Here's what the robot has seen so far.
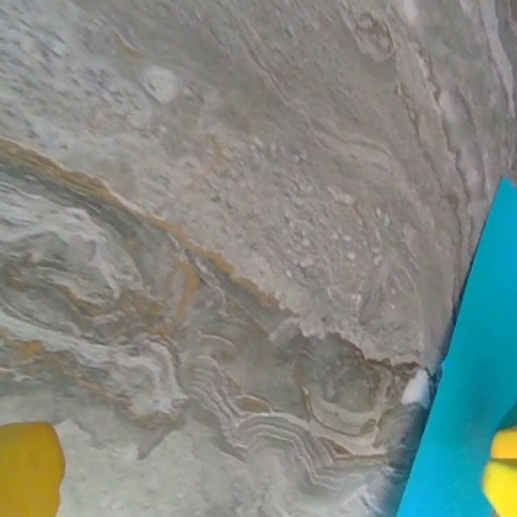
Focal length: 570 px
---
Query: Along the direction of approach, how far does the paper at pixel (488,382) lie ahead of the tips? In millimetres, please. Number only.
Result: 176
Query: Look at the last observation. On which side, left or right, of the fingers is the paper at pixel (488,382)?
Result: right
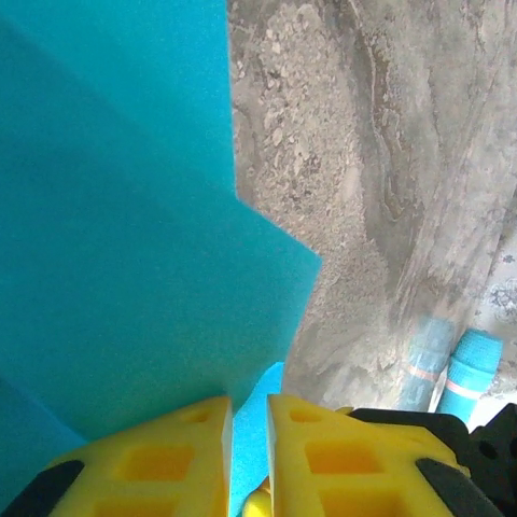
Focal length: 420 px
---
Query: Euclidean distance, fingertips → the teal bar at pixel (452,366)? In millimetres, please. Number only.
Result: 441
